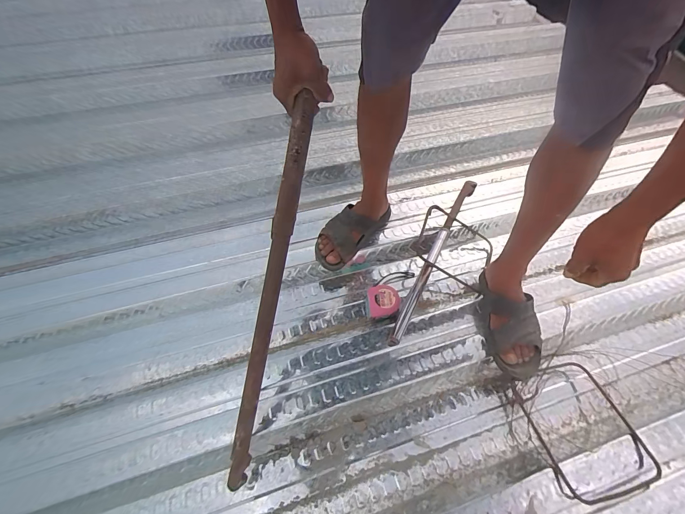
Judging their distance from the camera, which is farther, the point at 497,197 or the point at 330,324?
the point at 497,197

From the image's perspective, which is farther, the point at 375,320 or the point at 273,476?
the point at 375,320

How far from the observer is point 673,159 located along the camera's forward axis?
0.316m

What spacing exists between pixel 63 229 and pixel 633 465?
5.028 feet

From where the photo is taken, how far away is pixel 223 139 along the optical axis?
1107 millimetres

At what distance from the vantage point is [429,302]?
31.14 inches

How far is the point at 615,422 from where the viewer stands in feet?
2.087

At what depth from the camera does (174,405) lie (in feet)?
2.045

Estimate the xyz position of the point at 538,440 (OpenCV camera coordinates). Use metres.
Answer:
(0.383, 0.357, 0.602)

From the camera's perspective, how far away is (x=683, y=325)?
0.789 metres

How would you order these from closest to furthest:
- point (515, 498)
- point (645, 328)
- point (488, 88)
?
point (515, 498) → point (645, 328) → point (488, 88)

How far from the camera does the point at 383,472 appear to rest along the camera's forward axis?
1.945 ft

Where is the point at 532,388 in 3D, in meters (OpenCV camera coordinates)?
(0.424, 0.295, 0.690)

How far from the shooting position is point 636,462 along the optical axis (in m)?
0.571

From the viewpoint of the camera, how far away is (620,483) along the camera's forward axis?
0.553 m

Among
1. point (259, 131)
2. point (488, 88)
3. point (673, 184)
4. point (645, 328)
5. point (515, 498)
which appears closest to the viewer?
point (673, 184)

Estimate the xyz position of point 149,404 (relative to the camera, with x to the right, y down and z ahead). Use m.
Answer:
(-0.394, 0.301, 0.630)

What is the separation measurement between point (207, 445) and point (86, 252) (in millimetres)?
712

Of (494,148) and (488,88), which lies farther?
(488,88)

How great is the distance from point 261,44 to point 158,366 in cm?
148.3

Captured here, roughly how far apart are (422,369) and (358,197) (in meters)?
0.557

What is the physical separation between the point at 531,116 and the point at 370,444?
125.0cm

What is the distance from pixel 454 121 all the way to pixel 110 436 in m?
1.334
